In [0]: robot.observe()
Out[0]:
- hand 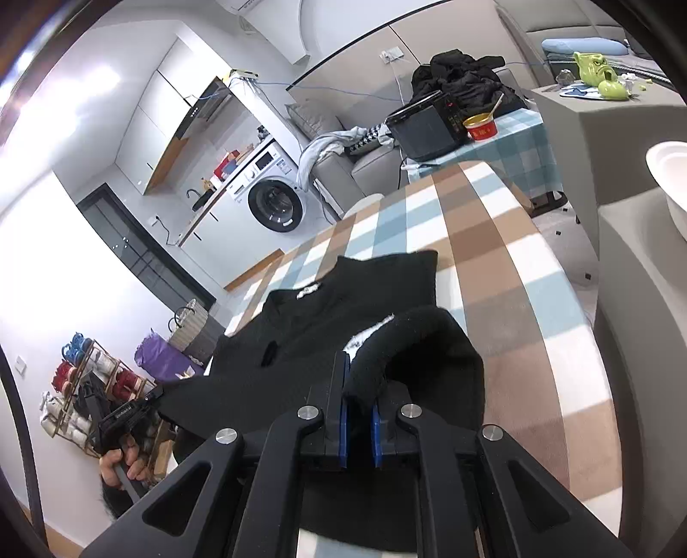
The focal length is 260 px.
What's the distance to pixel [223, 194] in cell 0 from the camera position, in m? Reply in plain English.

Pixel [223, 194] in cell 0 sits about 2.03 m away.

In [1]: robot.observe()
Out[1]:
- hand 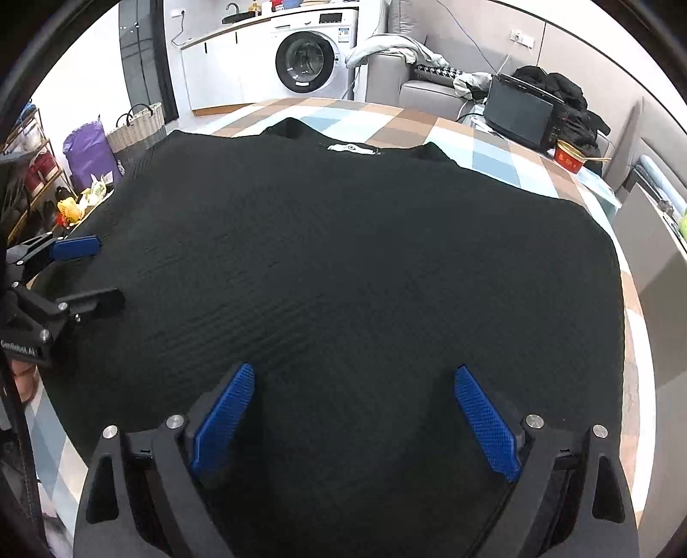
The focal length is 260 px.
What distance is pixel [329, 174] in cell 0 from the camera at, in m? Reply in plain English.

Estimated at 1.49 m.

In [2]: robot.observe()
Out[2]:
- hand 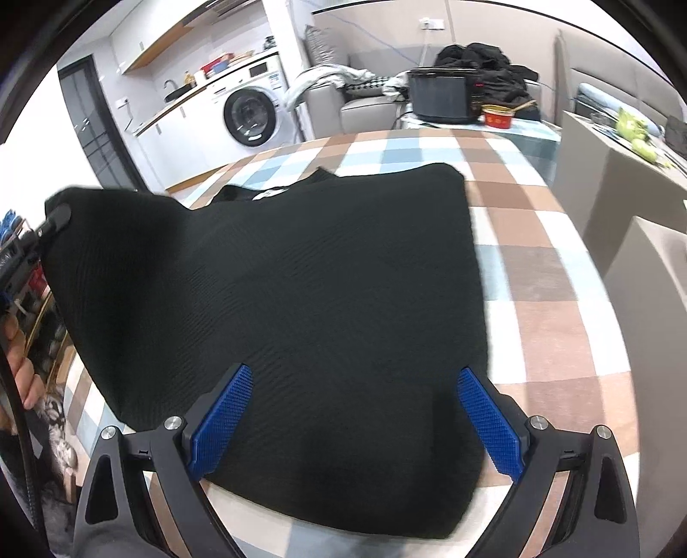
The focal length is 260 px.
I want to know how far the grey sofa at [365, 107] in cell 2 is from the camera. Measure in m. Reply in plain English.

It's 1.18 m away.

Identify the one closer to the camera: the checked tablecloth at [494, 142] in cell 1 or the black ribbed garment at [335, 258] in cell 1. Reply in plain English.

The black ribbed garment, it seems.

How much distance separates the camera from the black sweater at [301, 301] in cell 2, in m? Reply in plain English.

It's about 0.18 m away.

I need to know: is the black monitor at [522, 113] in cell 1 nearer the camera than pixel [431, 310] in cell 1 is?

no

